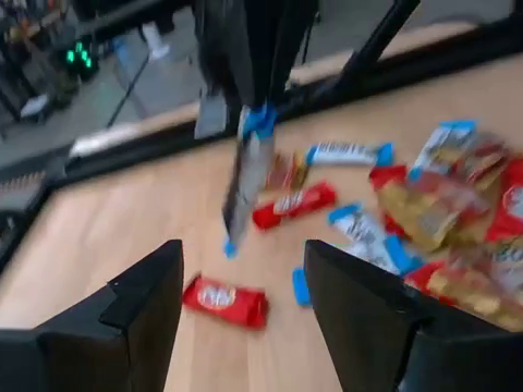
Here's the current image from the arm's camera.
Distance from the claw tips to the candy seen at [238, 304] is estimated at 20 centimeters.
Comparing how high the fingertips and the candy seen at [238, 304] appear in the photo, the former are higher.
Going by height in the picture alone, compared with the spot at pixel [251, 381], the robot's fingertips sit higher.
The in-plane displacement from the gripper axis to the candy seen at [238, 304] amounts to 1 centimeter to the right and 13 centimeters down.
